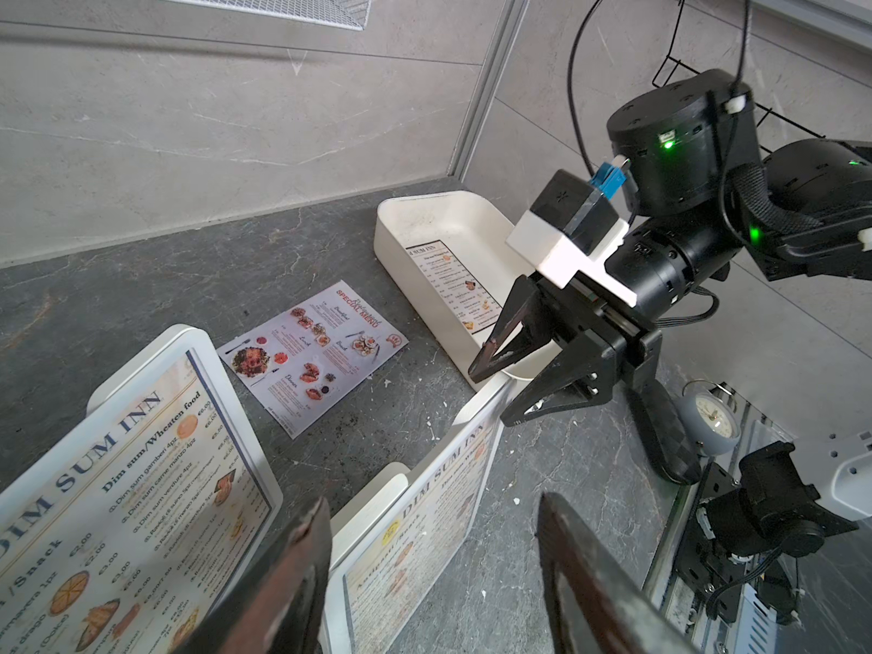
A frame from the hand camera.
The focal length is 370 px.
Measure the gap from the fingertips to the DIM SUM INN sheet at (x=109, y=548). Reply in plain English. About 19.9 cm from the DIM SUM INN sheet at (x=109, y=548).
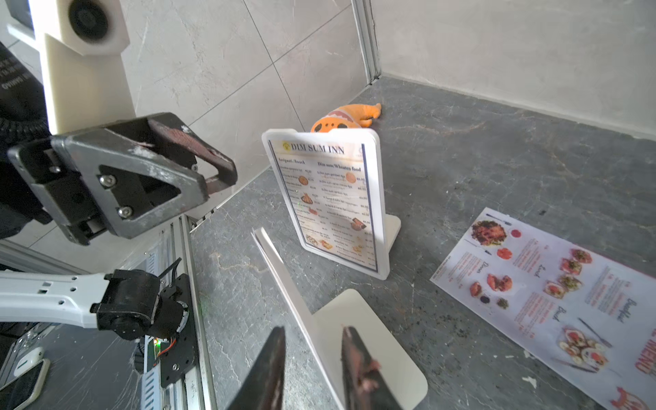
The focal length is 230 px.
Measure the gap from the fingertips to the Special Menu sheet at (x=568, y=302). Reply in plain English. About 33.0 cm from the Special Menu sheet at (x=568, y=302).
